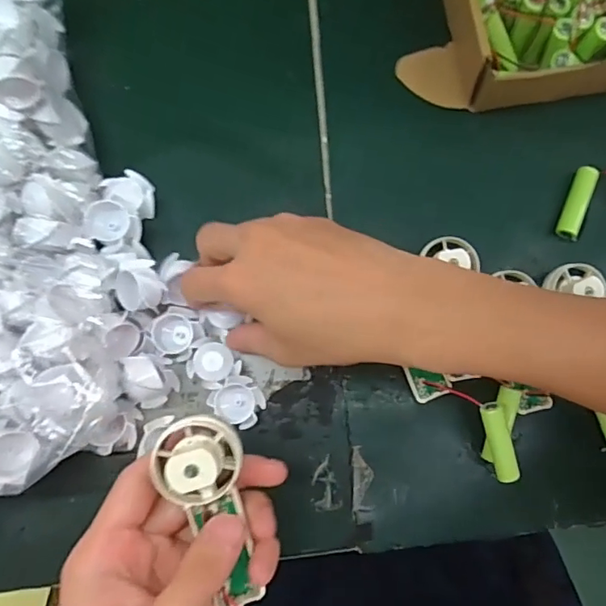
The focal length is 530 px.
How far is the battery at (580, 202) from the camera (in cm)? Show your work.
Endpoints: (590, 165), (563, 238)
Physical span ~ 5.3 cm
Apparent span = sqrt((590 - 563)**2 + (238 - 165)**2) = 78 px
Depth = focal length * physical span / apparent span = 530 * 5.3 / 78 = 36.0 cm
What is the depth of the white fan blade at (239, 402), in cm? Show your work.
Endpoints: (215, 415), (257, 385)
Physical span ~ 3.3 cm
Apparent span = sqrt((257 - 215)**2 + (415 - 385)**2) = 52 px
Depth = focal length * physical span / apparent span = 530 * 3.3 / 52 = 33.6 cm
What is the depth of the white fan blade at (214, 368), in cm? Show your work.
Endpoints: (190, 377), (229, 349)
Physical span ~ 3.0 cm
Apparent span = sqrt((229 - 190)**2 + (377 - 349)**2) = 48 px
Depth = focal length * physical span / apparent span = 530 * 3.0 / 48 = 33.1 cm
